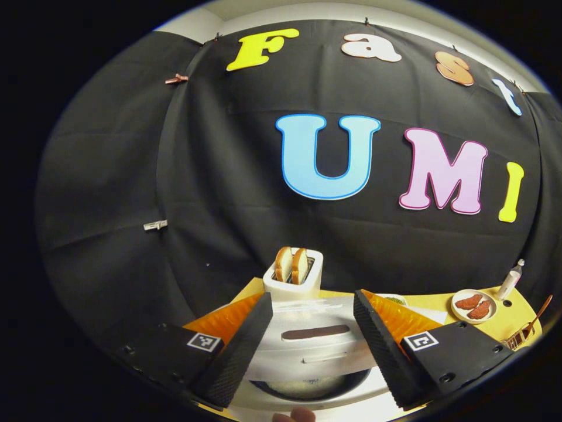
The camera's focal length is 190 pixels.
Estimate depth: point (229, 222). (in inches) About 26.4 in.
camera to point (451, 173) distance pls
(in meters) It's about 0.400 m away.
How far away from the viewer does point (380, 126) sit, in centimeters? 45.7 cm, roughly.
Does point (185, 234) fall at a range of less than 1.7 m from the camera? yes
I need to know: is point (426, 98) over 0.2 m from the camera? yes
